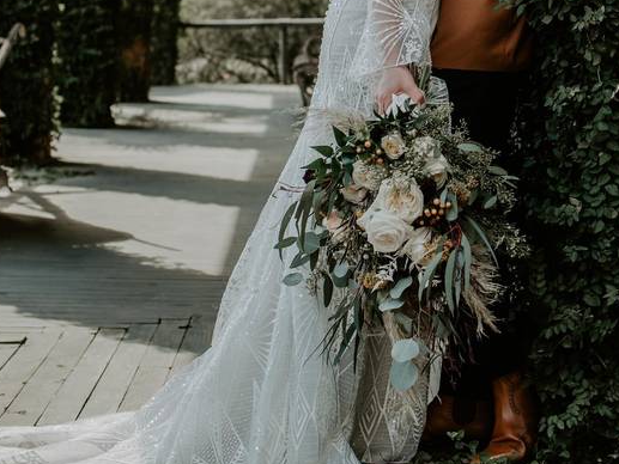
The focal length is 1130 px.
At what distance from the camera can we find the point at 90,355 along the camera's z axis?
3.85 m

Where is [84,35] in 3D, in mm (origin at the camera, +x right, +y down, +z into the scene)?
(-2374, -2073, 11990)

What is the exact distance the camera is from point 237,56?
63.5 feet

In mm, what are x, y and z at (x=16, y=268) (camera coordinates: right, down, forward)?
(-1392, 174, 5340)

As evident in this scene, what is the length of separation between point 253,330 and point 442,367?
0.48 meters

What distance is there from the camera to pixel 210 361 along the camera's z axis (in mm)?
2794

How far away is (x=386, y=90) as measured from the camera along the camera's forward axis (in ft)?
8.60

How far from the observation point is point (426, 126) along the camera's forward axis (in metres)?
2.44

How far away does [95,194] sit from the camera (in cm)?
786

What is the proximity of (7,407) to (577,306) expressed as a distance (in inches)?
67.9

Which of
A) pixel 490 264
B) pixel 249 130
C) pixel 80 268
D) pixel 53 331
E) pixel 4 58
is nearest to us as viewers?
pixel 490 264

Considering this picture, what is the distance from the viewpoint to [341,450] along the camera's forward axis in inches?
105

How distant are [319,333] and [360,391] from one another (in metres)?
0.22

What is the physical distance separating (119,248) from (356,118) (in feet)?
11.8

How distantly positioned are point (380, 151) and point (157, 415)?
3.23 ft

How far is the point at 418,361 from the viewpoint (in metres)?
2.57

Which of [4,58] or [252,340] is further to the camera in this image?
[4,58]

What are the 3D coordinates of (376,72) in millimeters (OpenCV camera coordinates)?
(156, -370, 2635)

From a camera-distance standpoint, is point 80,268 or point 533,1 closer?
point 533,1

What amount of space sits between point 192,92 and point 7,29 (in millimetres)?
8425

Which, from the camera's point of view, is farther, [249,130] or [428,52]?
[249,130]

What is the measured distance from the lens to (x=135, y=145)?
10692 mm

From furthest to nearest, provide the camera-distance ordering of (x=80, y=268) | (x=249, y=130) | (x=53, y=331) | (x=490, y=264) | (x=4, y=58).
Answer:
(x=249, y=130)
(x=4, y=58)
(x=80, y=268)
(x=53, y=331)
(x=490, y=264)
